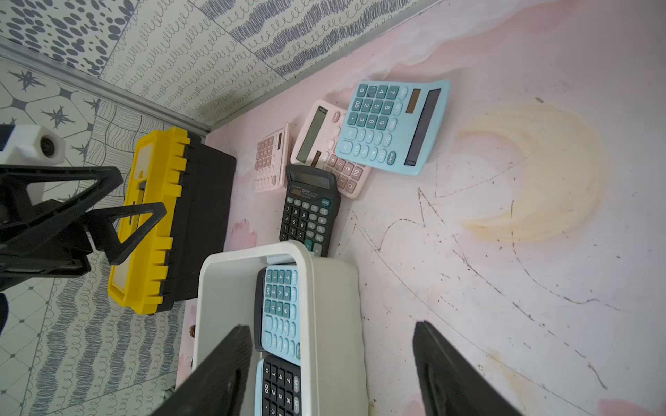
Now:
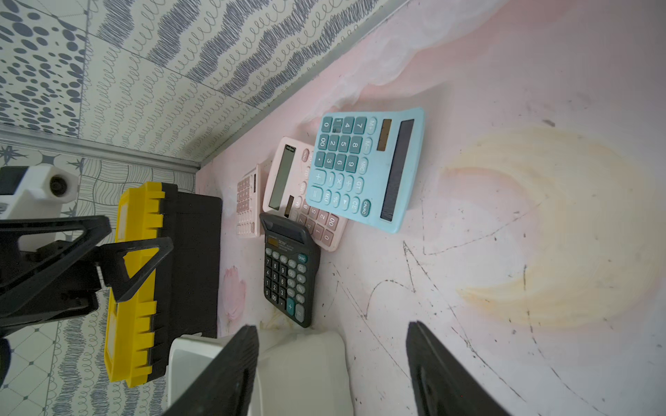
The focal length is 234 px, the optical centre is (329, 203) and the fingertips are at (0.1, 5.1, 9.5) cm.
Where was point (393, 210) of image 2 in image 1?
[417, 158]
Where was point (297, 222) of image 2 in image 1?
[325, 171]
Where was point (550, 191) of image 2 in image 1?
[536, 147]
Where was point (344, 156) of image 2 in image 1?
[376, 117]
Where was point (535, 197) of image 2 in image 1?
[525, 152]
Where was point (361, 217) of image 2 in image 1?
[386, 165]
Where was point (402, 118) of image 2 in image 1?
[430, 88]
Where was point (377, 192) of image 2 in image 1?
[403, 145]
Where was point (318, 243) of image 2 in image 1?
[341, 191]
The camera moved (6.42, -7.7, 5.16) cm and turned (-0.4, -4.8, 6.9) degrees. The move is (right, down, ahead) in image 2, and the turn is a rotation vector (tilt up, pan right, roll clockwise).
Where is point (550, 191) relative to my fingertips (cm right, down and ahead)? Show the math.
Match in image 1: (536, 147)
Lens distortion: small
Corrected for the turn = (536, 147) rotated by (0.4, 4.8, -6.9) degrees = (565, 113)
Disparity in y = 113 - 191 = -78 px
Pixels from centre = 113 - 203 = -90 px
Depth = (focal length * move down - pixels from centre * move ahead) / disparity = (234 * (-7.7) - (-90) * 5.16) / (-78) = (-1801.8 - (-464.4)) / (-78) = -1337.4 / (-78) = 17.1 cm
Right of the camera = (x - centre x) * depth / focal length = (550 - 329) * 17.1 / 234 = 16.2 cm
Down from the camera = (y - centre y) * depth / focal length = (191 - 203) * 17.1 / 234 = -0.9 cm
Offset = (right, down, depth) - fingertips = (16.2, -0.9, 17.1) - (0.1, 5.1, 9.5) = (16.1, -6.0, 7.6) cm
Is that point where the fingertips would close? no
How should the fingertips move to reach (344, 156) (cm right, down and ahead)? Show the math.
Match in image 1: (376, 117)
Lens distortion: small, but non-square pixels can throw off triangulation
Estimated depth: about 28.3 cm
Right of the camera: about 1.8 cm
Down from the camera: about -5.3 cm
Offset = (right, down, depth) - fingertips = (1.8, -5.3, 28.3) - (0.1, 5.1, 9.5) = (1.7, -10.4, 18.8) cm
Is that point where the fingertips would close? no
